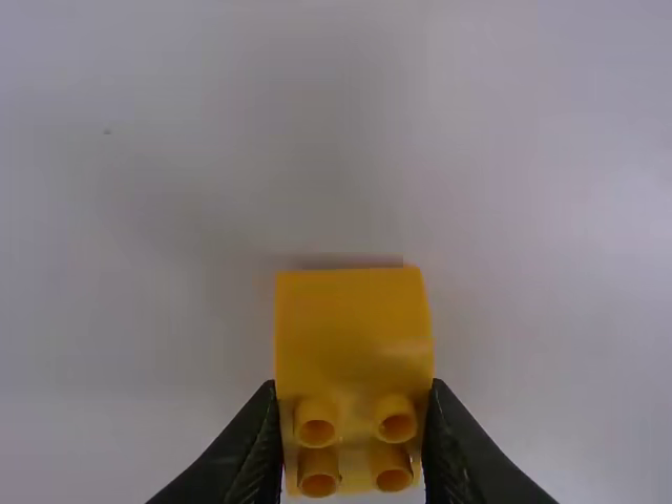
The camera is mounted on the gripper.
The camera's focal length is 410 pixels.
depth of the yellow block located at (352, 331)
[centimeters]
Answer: approximately 8.2 centimeters
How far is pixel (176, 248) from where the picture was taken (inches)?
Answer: approximately 3.7 inches
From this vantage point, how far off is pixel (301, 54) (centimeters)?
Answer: approximately 7.8 centimeters
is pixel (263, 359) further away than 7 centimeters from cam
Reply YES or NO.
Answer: YES
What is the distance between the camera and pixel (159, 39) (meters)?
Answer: approximately 0.076 meters
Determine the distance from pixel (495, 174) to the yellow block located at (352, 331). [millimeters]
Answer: approximately 46 millimeters
